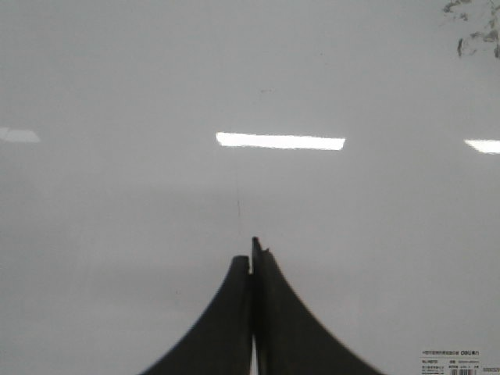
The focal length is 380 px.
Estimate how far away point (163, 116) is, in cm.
30.9
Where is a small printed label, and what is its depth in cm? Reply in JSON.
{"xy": [436, 362], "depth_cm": 32.5}
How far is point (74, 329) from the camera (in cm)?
31.4
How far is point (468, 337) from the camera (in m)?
0.32
